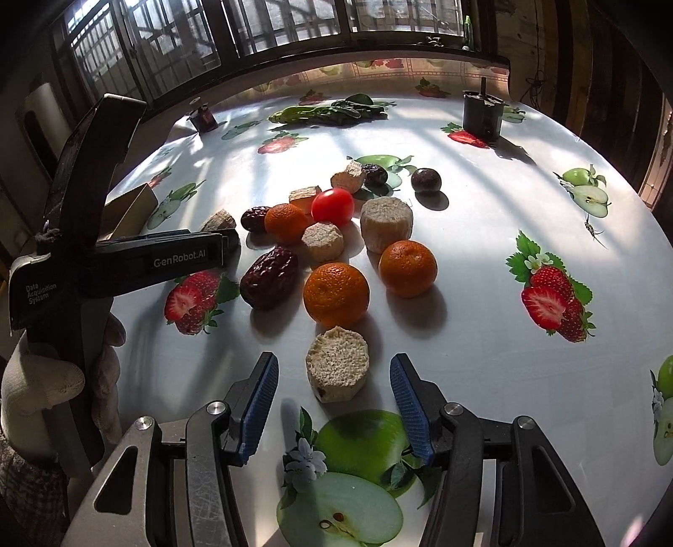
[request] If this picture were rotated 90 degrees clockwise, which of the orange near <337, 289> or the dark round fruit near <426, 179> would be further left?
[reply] The orange.
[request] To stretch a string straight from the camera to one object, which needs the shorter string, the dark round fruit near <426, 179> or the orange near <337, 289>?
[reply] The orange.
